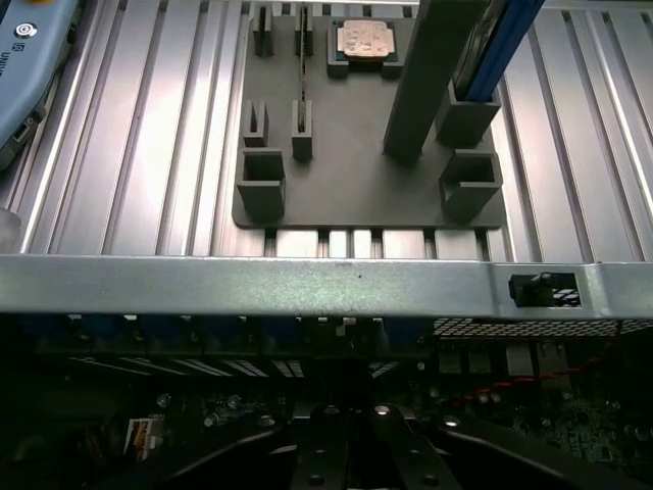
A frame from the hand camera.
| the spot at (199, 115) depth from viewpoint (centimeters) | 33.9 |
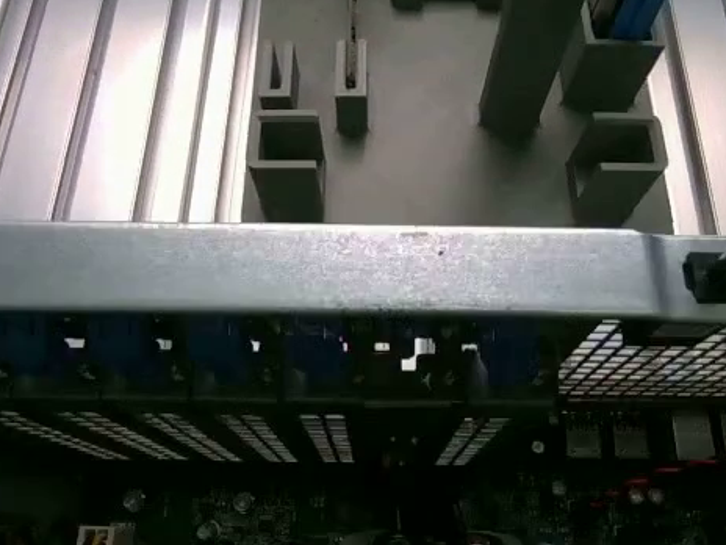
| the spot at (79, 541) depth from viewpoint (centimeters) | 20.0 |
